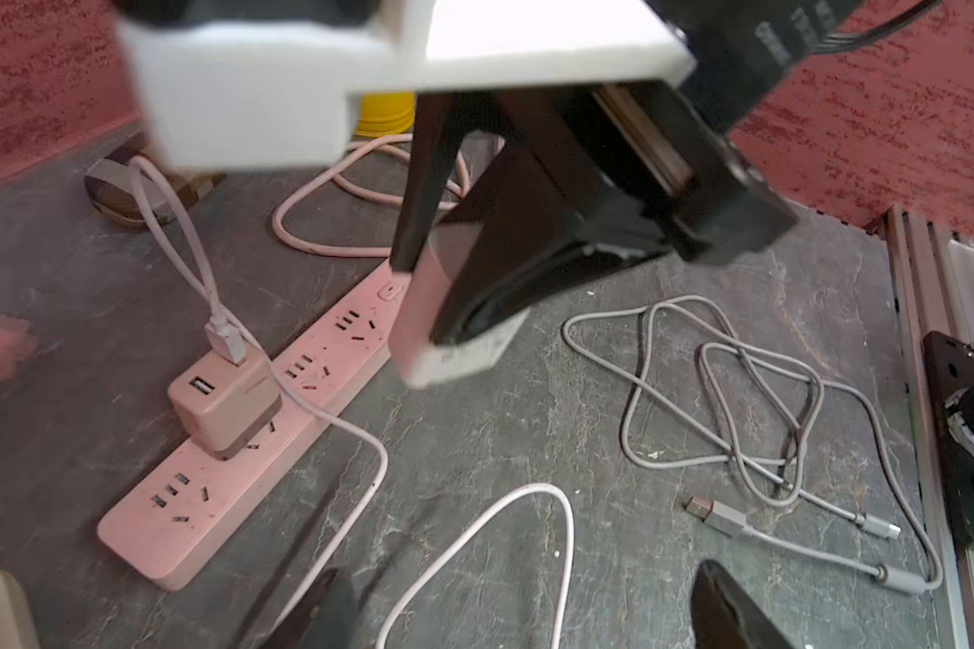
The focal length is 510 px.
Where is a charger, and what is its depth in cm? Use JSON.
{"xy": [224, 398], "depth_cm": 23.9}
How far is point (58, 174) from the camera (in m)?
0.406
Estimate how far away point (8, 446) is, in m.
0.275
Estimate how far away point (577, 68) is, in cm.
8.5
